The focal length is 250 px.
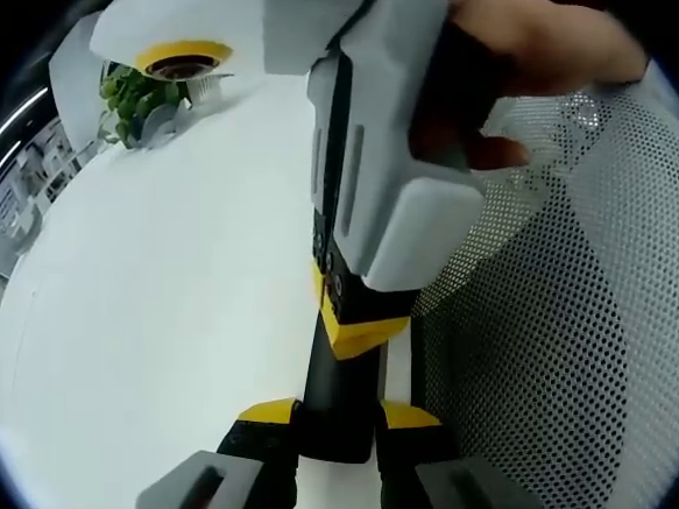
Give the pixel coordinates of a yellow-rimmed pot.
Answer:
[185,64]

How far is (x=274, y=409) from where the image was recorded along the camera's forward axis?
84 mm

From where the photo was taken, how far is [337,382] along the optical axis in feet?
0.343

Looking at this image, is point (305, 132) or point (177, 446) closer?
point (177, 446)

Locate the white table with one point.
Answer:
(153, 294)

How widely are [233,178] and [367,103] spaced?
10.38 inches

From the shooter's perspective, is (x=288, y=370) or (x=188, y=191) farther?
(x=188, y=191)

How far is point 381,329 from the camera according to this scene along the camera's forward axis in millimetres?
85

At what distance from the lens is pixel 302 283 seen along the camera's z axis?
0.169 meters

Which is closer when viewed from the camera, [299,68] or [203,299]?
[299,68]

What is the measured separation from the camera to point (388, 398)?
0.119 meters

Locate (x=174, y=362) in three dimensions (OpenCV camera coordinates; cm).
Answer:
(-11.5, 7.1, 12.9)

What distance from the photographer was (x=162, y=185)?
276 millimetres

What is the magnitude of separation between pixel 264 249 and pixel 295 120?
0.298 metres

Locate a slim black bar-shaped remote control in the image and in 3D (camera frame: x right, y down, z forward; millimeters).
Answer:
(341, 387), at (1, 62, 103)

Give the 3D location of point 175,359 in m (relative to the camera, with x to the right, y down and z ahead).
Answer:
(-0.115, 0.069, 0.131)

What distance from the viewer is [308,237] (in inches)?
7.76

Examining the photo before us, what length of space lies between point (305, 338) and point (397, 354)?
57mm

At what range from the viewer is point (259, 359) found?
13.5 cm

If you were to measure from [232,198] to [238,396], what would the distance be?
7.59 inches
